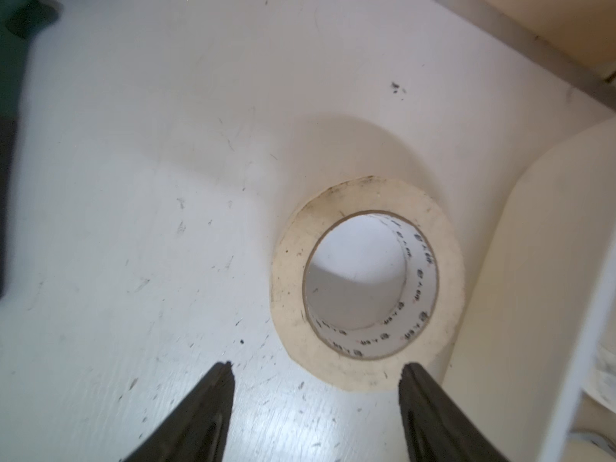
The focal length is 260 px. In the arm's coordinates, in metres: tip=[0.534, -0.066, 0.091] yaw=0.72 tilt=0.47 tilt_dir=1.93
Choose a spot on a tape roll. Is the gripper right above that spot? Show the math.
Tape roll: pixel (358, 358)
Spot straight below the gripper: (302, 324)
Error right in the picture ≈ 0.033 m
Error up in the picture ≈ -0.021 m
Picture right, in the arm's axes = (cos(yaw), sin(yaw)) = (cos(0.72), sin(0.72)) = (0.752, 0.659)
Picture up, in the arm's axes = (-sin(yaw), cos(yaw)) = (-0.659, 0.752)
Move = error right * picture right + error up * picture up = 0.033 * (0.752, 0.659) + (-0.021) * (-0.659, 0.752) = (0.039, 0.006) m
New position = tip + move = (0.534, -0.066) + (0.039, 0.006) = (0.573, -0.060) m
Distance to move = sqrt(0.039^2 + 0.006^2) = 0.039 m
Lined up (within 0.02 m)? 0.039 >= 0.02, so no
